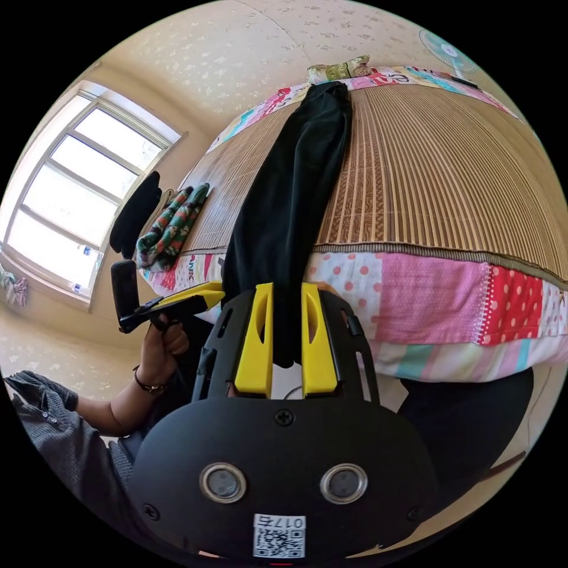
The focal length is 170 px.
Input: How far from the camera would you say pixel (357, 176) is? Report lengths in cm. Tell me briefly.
Output: That's 23.0 centimeters.
Input: In this picture, how far from the camera is pixel (144, 241)? Report lengths in cm. Tell me briefly.
Output: Approximately 40.9 centimeters.
Input: Which one is more distant from the lens: pixel (165, 177) or pixel (354, 290)? Tell me briefly.
Output: Pixel (165, 177) is the more distant one.
Input: Pixel (393, 348) — depth? Report lengths in cm. Tell me briefly.
Output: Maybe 17.2 centimeters.
